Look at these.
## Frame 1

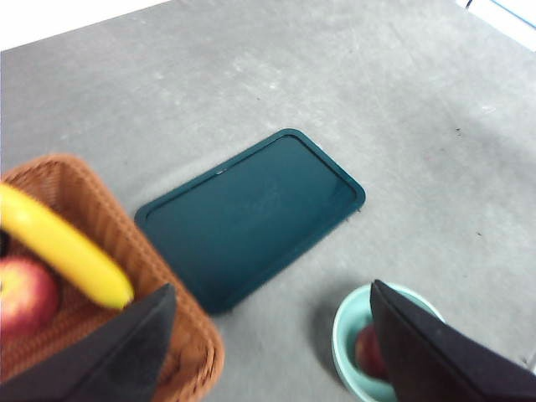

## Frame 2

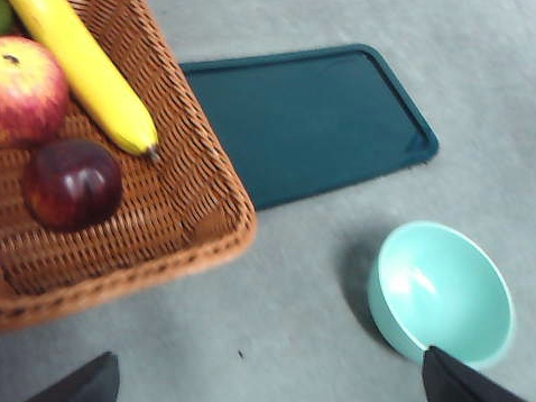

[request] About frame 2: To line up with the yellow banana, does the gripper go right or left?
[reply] left
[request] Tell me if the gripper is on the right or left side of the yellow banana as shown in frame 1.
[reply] right
